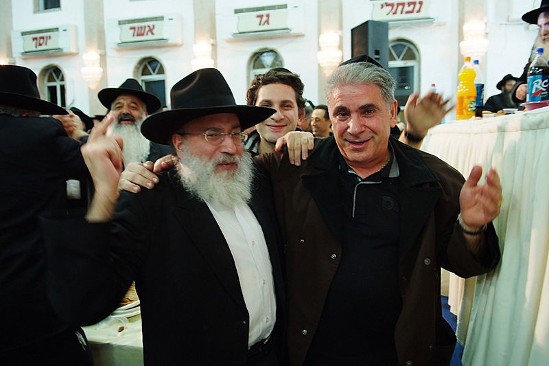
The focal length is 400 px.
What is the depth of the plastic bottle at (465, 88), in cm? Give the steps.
Opposite edges: (468, 56), (464, 119)
Physical size ≈ 32.0 cm
Apparent size = sqrt((468 - 464)^2 + (119 - 56)^2) = 63 px
Depth = focal length * physical size / apparent size = 400 * 32.0 / 63 = 203.2 cm
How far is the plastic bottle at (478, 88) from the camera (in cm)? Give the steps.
Opposite edges: (477, 60), (480, 117)
Physical size ≈ 31.8 cm
Apparent size = sqrt((480 - 477)^2 + (117 - 60)^2) = 57 px
Depth = focal length * physical size / apparent size = 400 * 31.8 / 57 = 223.2 cm
